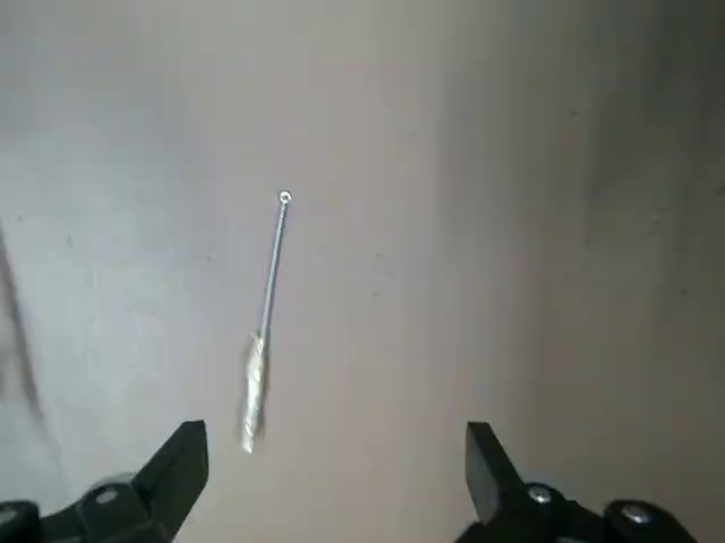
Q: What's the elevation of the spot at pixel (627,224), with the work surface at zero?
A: 0 mm.
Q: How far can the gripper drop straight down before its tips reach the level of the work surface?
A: 157 mm.
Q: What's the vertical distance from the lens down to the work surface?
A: 294 mm.
